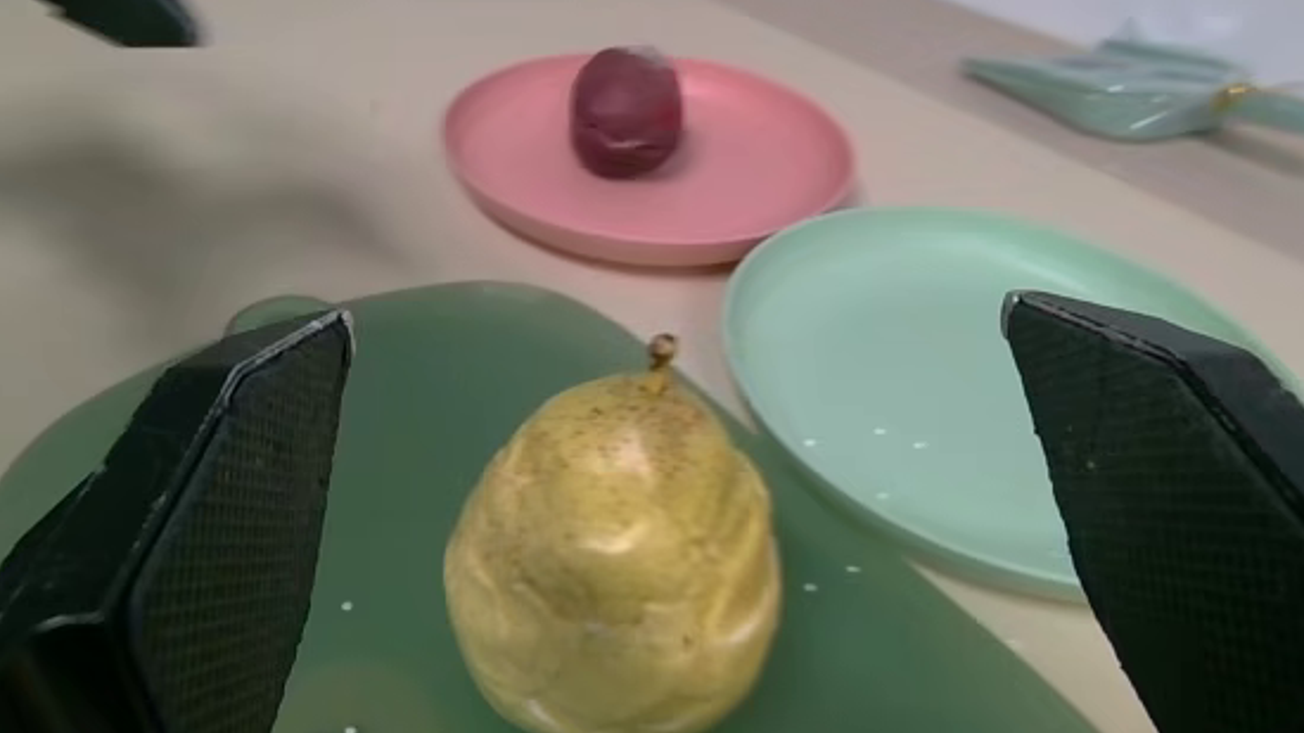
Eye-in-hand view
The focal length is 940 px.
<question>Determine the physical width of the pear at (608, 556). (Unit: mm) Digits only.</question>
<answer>73</answer>
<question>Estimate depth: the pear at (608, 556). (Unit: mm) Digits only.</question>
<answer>178</answer>
